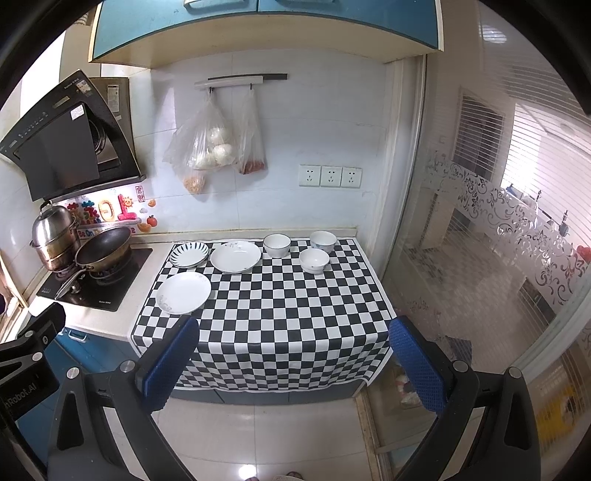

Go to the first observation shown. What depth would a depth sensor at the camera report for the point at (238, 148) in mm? 742 millimeters
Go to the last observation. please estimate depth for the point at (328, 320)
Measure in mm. 685 millimeters
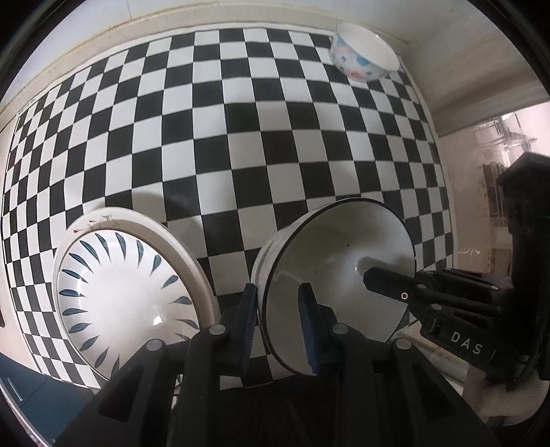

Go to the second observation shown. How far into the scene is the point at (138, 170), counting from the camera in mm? 193 millimeters
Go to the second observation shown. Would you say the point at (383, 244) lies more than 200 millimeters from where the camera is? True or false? false
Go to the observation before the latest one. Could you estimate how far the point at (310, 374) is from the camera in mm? 705 millimeters
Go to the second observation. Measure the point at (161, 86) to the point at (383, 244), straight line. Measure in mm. 308 millimeters
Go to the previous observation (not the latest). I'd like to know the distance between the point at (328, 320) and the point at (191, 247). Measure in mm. 686 millimeters
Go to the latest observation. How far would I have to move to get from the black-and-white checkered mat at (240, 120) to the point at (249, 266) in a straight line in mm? 168 millimeters
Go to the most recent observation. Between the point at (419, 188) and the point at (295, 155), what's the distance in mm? 218 millimeters
